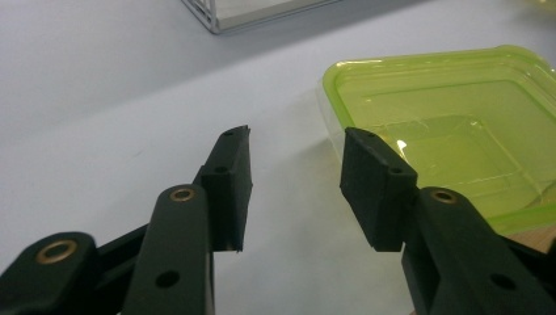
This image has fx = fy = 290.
Next, the distance between the surface at (196, 139) and the surface at (291, 108). 7.3 centimeters.
Tell me the distance from the viewpoint to the surface at (291, 108). 21.3 centimeters.
ok so the surface at (526, 188) and the surface at (310, 76), which one is further away from the camera in this shot The surface at (310, 76).
I'd like the distance from the camera to the surface at (308, 70). 24.0 centimeters.
in the picture how much farther away the surface at (437, 20) is than the surface at (196, 139) 11.9 centimeters.
